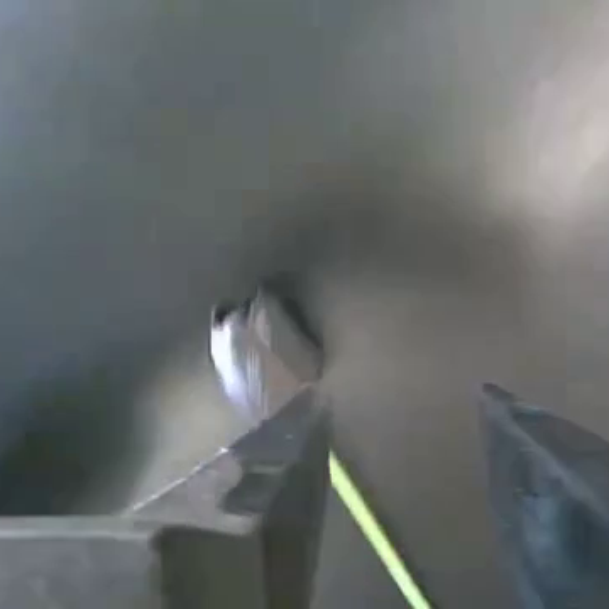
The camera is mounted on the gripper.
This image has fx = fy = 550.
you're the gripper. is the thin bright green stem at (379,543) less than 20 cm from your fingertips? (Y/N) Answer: Y.
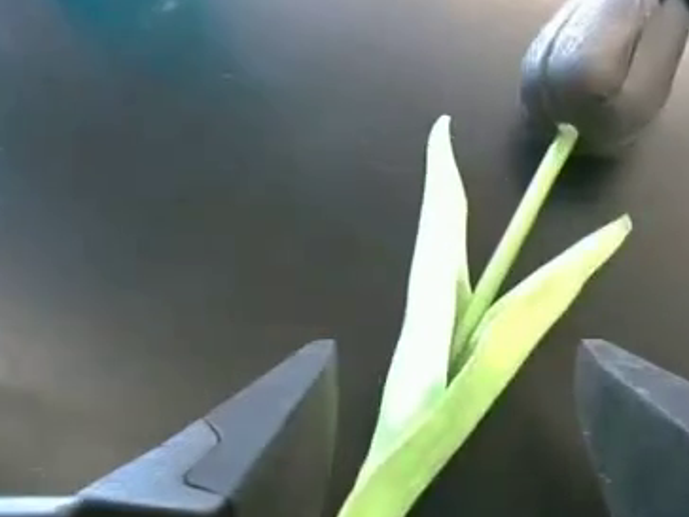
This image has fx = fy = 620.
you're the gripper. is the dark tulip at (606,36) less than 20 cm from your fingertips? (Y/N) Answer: Y.
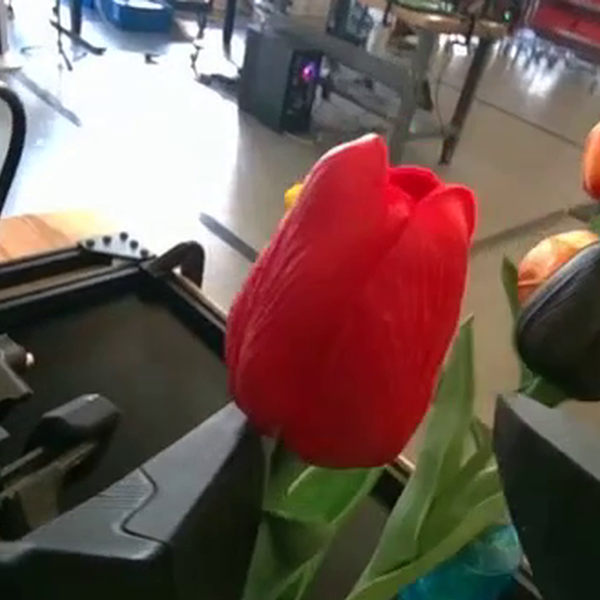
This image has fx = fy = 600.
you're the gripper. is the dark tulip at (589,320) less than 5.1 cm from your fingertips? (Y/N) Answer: N.
